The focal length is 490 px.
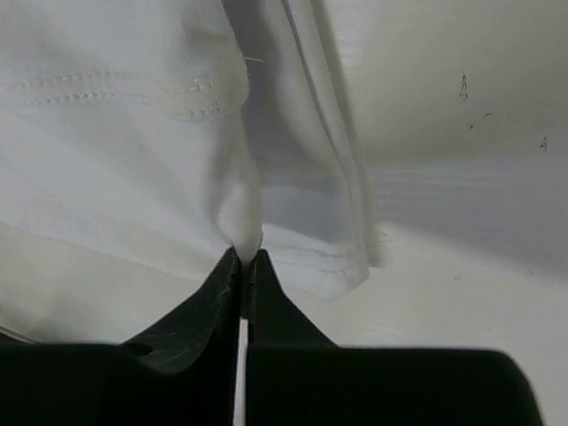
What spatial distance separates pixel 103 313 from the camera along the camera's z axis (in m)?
0.371

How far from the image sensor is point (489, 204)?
0.441ft

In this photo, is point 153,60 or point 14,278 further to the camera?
point 14,278

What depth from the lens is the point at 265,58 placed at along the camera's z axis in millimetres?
128

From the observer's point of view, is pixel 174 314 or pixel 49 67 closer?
pixel 174 314

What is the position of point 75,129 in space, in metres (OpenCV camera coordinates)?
(-0.073, -0.029, 0.168)

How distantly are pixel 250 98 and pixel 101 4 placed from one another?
1.87 inches

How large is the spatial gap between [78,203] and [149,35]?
0.106 meters

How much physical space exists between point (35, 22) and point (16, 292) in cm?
37.9

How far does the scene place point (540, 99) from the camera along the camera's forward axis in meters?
0.107

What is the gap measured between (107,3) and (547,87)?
0.110 meters

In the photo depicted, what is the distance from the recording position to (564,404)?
0.611 feet

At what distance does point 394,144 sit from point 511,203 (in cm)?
3.4

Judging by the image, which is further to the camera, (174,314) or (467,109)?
(467,109)

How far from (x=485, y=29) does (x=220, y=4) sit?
2.39 inches

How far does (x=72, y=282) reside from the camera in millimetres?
351

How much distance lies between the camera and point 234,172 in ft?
0.488

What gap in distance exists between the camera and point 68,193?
20.3cm

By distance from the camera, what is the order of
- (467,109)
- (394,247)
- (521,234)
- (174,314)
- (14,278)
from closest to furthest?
(174,314), (467,109), (521,234), (394,247), (14,278)

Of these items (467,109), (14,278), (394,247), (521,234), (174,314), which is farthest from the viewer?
(14,278)

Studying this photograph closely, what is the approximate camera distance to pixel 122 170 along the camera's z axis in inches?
6.79

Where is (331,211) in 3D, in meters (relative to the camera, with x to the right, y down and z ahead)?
(0.015, -0.001, 0.159)

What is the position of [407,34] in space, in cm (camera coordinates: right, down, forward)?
(2.8, -4.0, 10.9)
